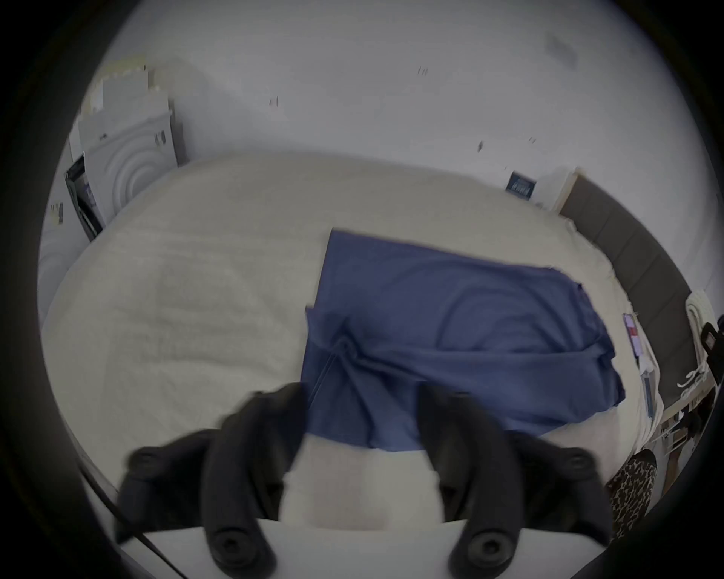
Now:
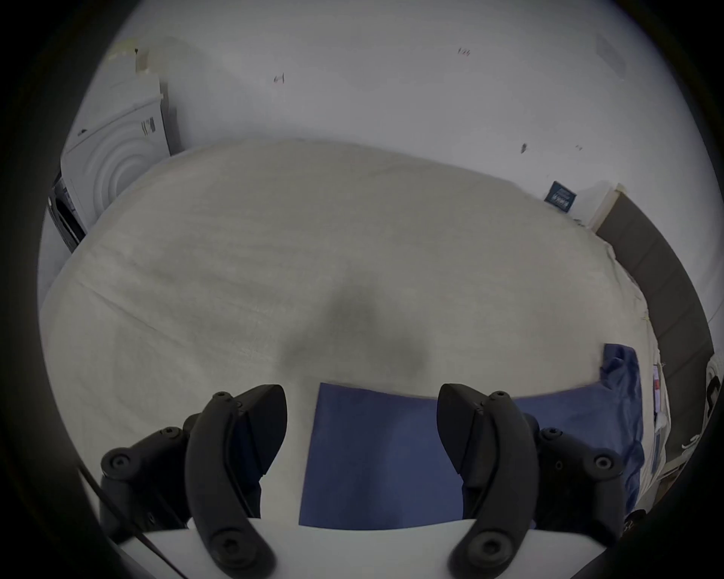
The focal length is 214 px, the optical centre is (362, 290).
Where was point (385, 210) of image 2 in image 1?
[357, 193]
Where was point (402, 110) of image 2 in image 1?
[375, 123]
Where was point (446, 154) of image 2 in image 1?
[414, 156]
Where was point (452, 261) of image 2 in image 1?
[401, 219]
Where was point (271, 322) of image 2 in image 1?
[284, 246]
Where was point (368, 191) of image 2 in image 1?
[346, 184]
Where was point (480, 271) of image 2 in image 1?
[422, 224]
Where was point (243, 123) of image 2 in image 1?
[244, 137]
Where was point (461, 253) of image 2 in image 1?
[409, 215]
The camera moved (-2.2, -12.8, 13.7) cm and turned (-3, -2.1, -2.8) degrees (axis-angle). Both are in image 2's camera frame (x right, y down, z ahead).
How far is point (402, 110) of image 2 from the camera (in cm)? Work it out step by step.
Match in image 1: (375, 123)
Lens distortion: too large to triangulate
Estimated depth ≈ 58.5 cm
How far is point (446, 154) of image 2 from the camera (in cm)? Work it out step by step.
Match in image 1: (414, 156)
Lens distortion: too large to triangulate
Estimated depth ≈ 68.1 cm
